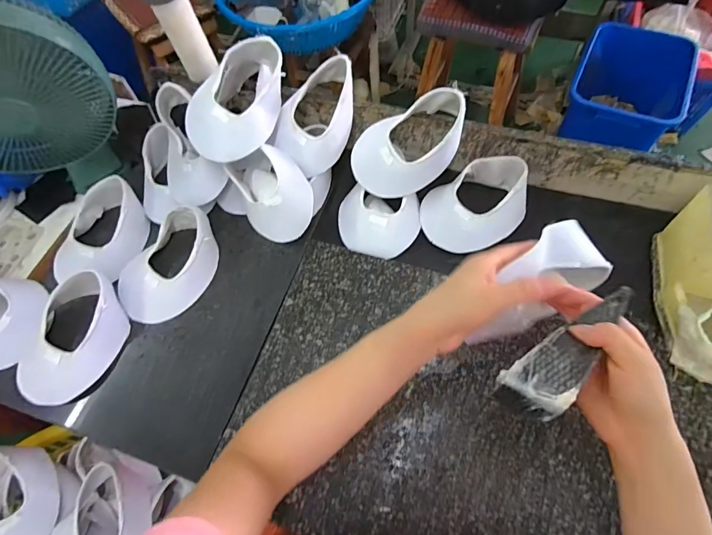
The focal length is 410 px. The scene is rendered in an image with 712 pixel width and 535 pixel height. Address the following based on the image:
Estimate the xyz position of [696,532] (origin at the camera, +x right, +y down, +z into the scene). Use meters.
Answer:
(0.248, 0.193, 0.296)

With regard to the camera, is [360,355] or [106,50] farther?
[106,50]

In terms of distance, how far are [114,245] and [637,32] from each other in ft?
5.27

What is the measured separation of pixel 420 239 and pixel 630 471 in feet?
1.22

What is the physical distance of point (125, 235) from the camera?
1.994 ft

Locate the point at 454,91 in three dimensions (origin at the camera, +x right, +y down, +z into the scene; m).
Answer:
(0.131, -0.234, 0.539)

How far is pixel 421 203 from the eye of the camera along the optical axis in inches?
24.37

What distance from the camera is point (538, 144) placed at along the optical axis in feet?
1.89

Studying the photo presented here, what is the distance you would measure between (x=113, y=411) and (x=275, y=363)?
214 millimetres

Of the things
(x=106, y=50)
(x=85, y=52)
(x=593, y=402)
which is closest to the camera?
(x=593, y=402)

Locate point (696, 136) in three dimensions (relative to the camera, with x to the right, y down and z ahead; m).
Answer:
(1.303, -0.501, 1.554)

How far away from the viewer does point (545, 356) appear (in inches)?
13.48

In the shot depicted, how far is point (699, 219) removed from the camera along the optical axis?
0.48m

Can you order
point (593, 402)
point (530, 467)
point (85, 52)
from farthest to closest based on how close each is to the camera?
point (85, 52) > point (530, 467) > point (593, 402)

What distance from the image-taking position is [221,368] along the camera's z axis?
0.52m

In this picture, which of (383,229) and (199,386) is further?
(383,229)

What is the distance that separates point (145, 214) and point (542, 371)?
23.25 inches

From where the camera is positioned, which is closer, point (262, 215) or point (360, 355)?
point (360, 355)

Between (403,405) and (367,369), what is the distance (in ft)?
0.54

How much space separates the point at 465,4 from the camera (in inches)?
44.95

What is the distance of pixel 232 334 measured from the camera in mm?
544

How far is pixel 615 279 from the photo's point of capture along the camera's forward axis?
558mm

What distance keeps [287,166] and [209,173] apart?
0.406 feet
